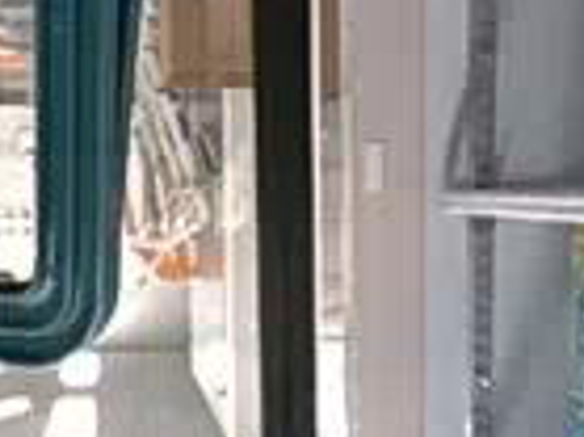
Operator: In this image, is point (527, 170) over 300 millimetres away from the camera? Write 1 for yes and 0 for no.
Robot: 1
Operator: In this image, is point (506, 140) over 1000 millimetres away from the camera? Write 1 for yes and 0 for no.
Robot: 0
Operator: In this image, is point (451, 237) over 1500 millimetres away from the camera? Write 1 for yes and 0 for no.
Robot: 0
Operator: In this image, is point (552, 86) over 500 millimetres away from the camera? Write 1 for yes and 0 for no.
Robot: 1
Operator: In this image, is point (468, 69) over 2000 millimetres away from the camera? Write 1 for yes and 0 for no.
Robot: 0
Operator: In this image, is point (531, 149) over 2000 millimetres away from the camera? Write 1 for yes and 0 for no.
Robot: 0
